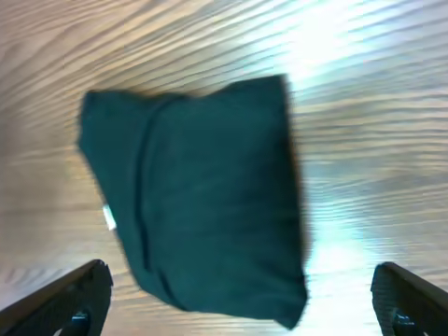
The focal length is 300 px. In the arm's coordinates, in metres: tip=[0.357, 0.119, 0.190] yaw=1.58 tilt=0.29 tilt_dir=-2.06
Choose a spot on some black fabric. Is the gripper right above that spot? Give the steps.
Black fabric: at (189, 154)
Where the gripper would land: (296, 144)
Offset right in the image ≈ -0.094 m
Offset up in the image ≈ -0.008 m
Image right, in the arm's axes = (cos(yaw), sin(yaw)) = (cos(1.58), sin(1.58)) = (-0.009, 1.000)
Image up, in the arm's axes = (-sin(yaw), cos(yaw)) = (-1.000, -0.009)
Move = offset right · image right + offset up · image up = -0.094 · (-0.009, 1.000) + (-0.008) · (-1.000, -0.009) = (0.009, -0.094) m
Target = tip + move = (0.357, 0.119) + (0.009, -0.094) = (0.366, 0.025) m
Distance to move = √(0.009² + (-0.094)²) = 0.094 m
Lined up (within 0.02 m)? 0.094 ≥ 0.02, so no
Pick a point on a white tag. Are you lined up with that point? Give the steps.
White tag: at (111, 225)
Where the gripper would land: (296, 144)
Offset right in the image ≈ -0.213 m
Offset up in the image ≈ -0.111 m
Image right, in the arm's axes = (cos(yaw), sin(yaw)) = (cos(1.58), sin(1.58)) = (-0.009, 1.000)
Image up, in the arm's axes = (-sin(yaw), cos(yaw)) = (-1.000, -0.009)
Move = offset right · image right + offset up · image up = -0.213 · (-0.009, 1.000) + (-0.111) · (-1.000, -0.009) = (0.113, -0.212) m
Target = tip + move = (0.357, 0.119) + (0.113, -0.212) = (0.470, -0.093) m
Distance to move = √(0.113² + (-0.212)²) = 0.240 m
Lined up (within 0.02 m)? 0.240 ≥ 0.02, so no
